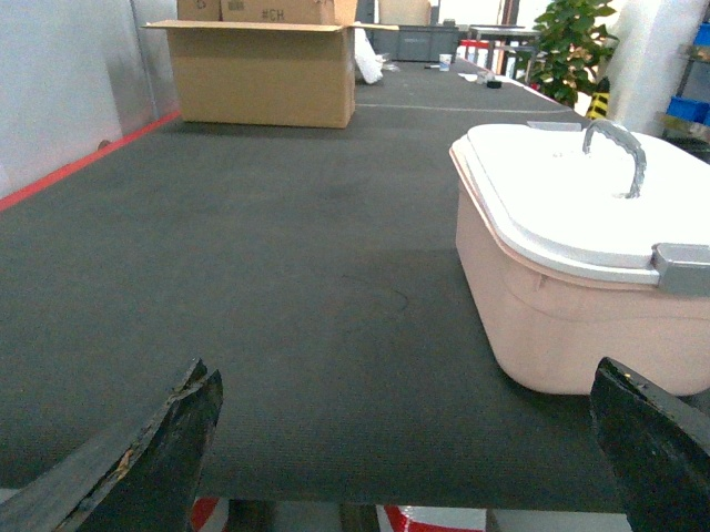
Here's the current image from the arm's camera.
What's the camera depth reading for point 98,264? ~22.0 in.
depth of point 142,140 ~41.3 in.
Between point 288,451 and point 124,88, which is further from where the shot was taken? Point 124,88.
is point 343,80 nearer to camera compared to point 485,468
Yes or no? No.
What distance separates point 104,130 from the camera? ~40.6 in.
